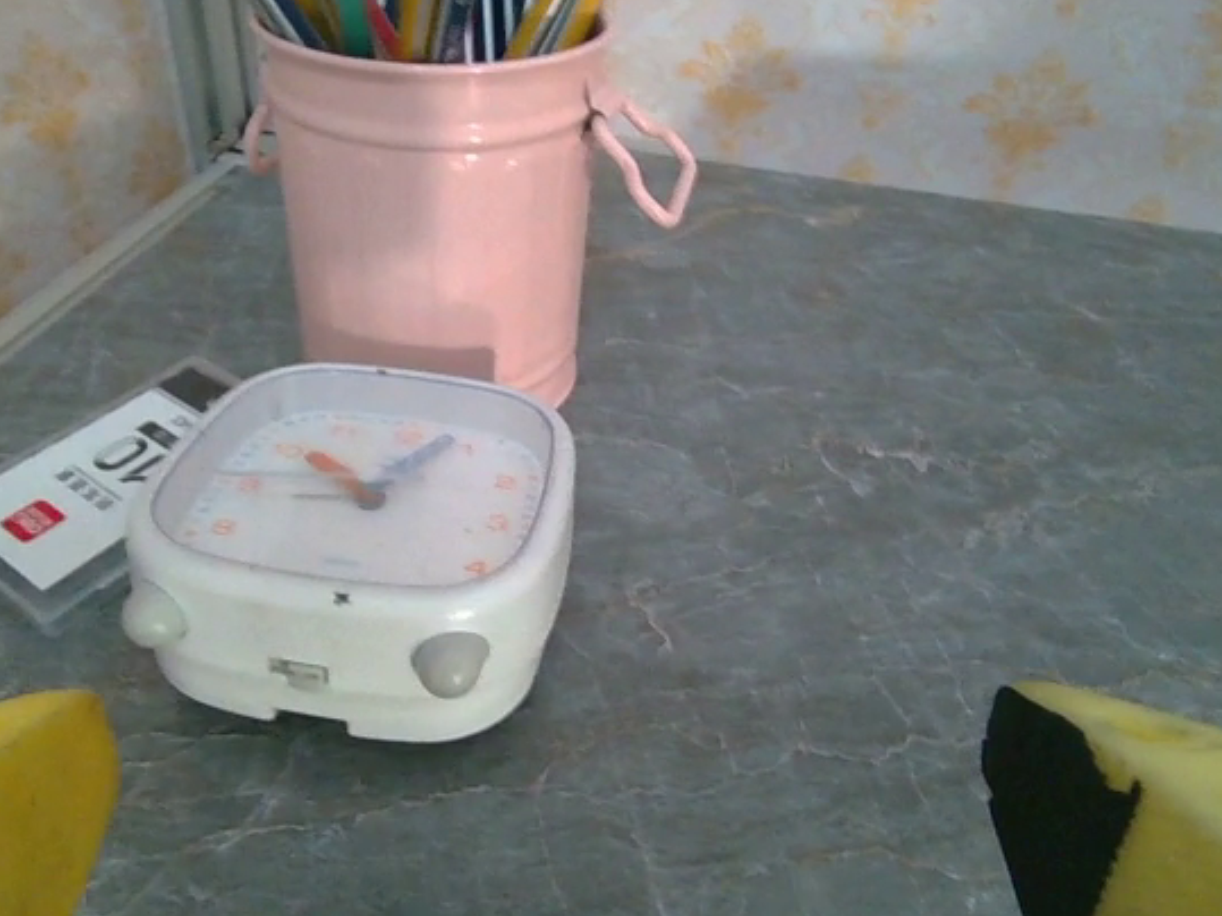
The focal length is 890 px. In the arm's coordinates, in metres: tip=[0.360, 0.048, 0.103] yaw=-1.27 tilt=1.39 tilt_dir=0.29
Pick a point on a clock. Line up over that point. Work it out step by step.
Clock: at (354, 540)
Where the gripper would land: below the picture
Error right in the picture: about -0.035 m
Error up in the picture: about 0.080 m
Picture right, in the arm's axes = (cos(yaw), sin(yaw)) = (cos(-1.27), sin(-1.27)) = (0.296, -0.955)
Picture up, in the arm's axes = (-sin(yaw), cos(yaw)) = (0.955, 0.296)
Move = error right * picture right + error up * picture up = -0.035 * (0.296, -0.955) + 0.080 * (0.955, 0.296) = (0.066, 0.057) m
Target = tip + move = (0.360, 0.048) + (0.066, 0.057) = (0.426, 0.105) m
Length of the move = sqrt(0.066^2 + 0.057^2) = 0.087 m
Already lined up (within 0.02 m)? 0.087 >= 0.02, so no
